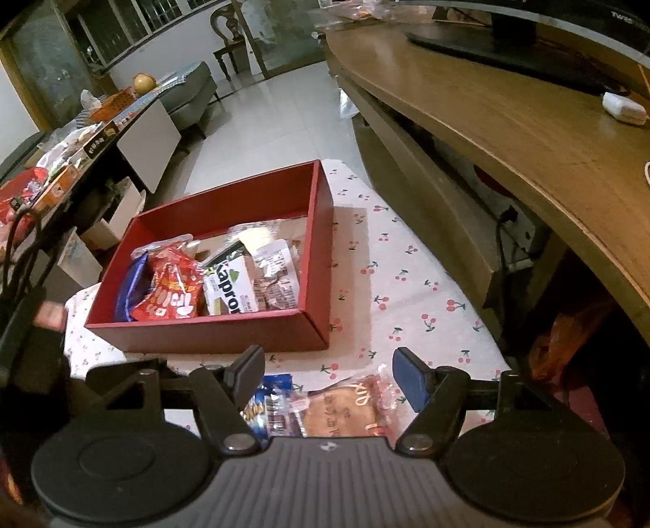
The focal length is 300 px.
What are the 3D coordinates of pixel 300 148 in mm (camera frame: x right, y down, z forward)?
(-104, -513, 1067)

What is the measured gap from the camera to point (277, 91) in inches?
66.23

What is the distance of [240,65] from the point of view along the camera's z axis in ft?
8.295

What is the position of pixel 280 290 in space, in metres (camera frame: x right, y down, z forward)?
(-0.044, 0.006, 0.276)

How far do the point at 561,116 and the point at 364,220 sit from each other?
0.249m

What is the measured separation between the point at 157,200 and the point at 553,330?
143.5cm

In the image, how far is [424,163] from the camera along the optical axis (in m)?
0.310

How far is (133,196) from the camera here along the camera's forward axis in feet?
2.945

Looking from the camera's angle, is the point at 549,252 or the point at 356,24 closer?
the point at 549,252

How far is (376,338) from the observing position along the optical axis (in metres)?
0.256

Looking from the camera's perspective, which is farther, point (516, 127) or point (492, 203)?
point (492, 203)

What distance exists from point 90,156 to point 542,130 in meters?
1.075

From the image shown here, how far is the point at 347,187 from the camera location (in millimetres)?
382

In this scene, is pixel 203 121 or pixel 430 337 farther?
pixel 203 121

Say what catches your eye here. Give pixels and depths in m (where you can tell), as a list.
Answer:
- red pack (171, 288): 0.296 m
- orange clear-wrapped pack (345, 410)
- long wooden TV stand (528, 134): 0.180 m
- blue pack (268, 406): 0.222 m
- cluttered dark table (81, 138)
- white pack (232, 284): 0.264 m

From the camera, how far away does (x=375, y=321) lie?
0.868 feet

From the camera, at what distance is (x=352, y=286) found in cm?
29.2

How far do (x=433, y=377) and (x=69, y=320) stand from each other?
57.3cm
